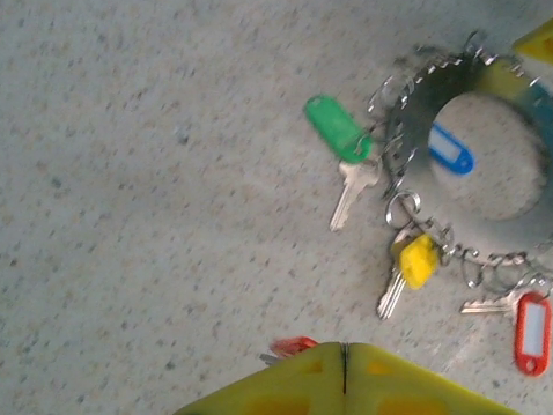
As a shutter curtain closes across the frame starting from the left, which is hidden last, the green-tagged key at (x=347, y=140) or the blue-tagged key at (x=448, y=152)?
the blue-tagged key
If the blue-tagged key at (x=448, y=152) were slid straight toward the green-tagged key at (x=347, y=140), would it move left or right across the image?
left
